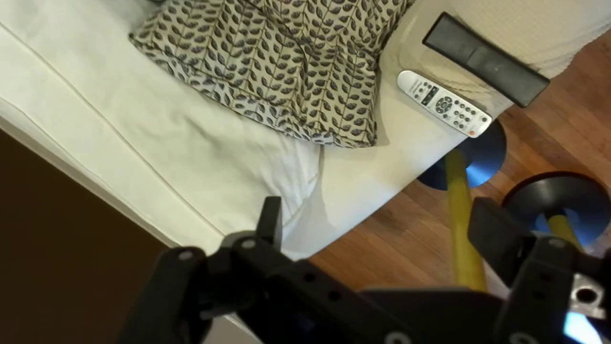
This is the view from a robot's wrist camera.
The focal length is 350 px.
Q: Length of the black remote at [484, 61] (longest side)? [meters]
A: Roughly 0.187 metres.
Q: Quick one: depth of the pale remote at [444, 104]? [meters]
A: It's roughly 0.570 metres from the lens.
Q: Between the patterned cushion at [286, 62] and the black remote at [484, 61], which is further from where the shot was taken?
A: The patterned cushion.
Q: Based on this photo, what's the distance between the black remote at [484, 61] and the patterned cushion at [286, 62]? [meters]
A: Best guess: 0.327 metres.
